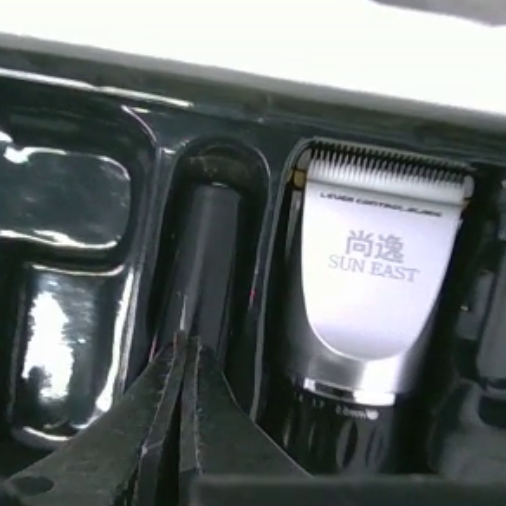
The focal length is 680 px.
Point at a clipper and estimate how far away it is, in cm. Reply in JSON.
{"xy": [376, 231], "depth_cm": 16.3}
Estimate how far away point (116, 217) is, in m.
0.199
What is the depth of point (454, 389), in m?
0.162
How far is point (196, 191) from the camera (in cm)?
16.2
